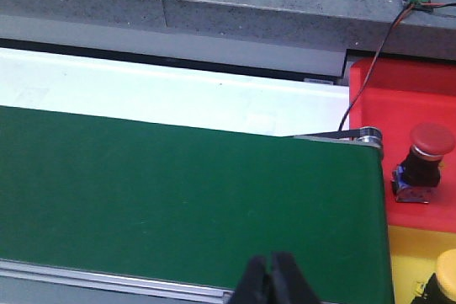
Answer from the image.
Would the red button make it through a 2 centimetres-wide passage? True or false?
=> false
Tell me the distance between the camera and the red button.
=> approx. 35.7 centimetres
